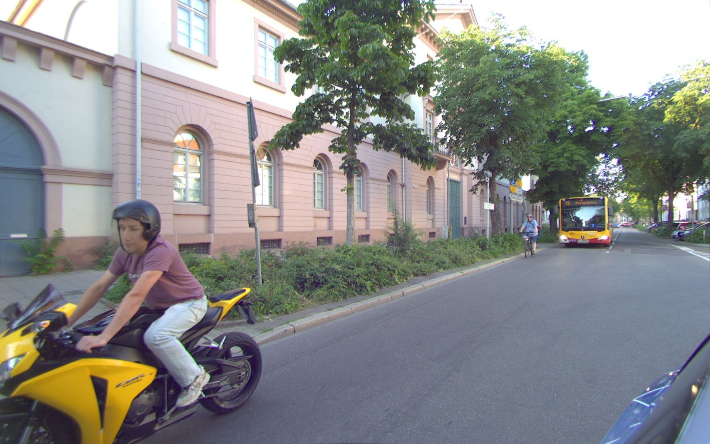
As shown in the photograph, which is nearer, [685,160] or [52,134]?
[52,134]

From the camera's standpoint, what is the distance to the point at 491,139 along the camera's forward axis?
17.8 meters

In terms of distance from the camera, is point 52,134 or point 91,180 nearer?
point 52,134

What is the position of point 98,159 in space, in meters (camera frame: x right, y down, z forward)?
(-6.70, -1.49, 9.76)

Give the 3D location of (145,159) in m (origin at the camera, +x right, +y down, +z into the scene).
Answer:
(-5.77, -1.58, 10.33)

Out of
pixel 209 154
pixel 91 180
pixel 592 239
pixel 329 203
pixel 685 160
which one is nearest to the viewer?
pixel 91 180

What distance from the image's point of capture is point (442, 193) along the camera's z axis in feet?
83.8

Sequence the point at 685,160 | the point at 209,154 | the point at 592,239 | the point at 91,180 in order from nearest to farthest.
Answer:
the point at 91,180 → the point at 209,154 → the point at 592,239 → the point at 685,160

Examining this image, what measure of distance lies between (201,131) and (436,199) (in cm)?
1667

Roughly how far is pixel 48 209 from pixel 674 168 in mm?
47854

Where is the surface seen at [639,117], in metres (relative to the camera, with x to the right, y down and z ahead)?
(20.78, -6.96, 26.41)

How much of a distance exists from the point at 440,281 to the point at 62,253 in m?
9.50

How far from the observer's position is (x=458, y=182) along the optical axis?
29.9m

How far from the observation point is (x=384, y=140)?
9.94 meters

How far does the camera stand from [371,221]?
1941 cm

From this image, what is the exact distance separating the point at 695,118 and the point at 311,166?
2980 centimetres

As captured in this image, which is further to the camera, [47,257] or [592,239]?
[592,239]

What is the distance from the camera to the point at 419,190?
22.6 meters

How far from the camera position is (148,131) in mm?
10410

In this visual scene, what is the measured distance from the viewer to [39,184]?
29.4ft

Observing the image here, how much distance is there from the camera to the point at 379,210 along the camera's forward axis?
20.1m

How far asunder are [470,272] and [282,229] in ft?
23.8

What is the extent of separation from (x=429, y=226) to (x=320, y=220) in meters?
9.46
